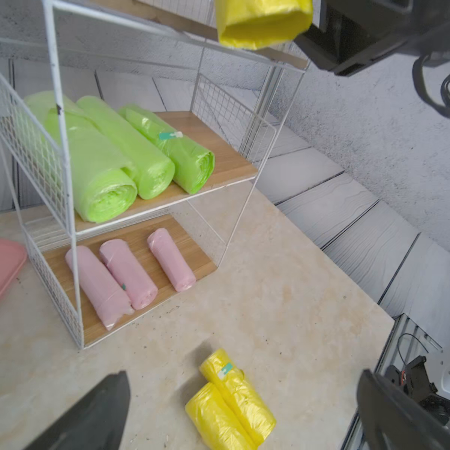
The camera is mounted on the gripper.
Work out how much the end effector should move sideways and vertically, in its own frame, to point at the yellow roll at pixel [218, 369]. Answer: Left: 2.8 cm, then down: 26.4 cm
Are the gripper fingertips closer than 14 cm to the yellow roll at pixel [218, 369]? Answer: No
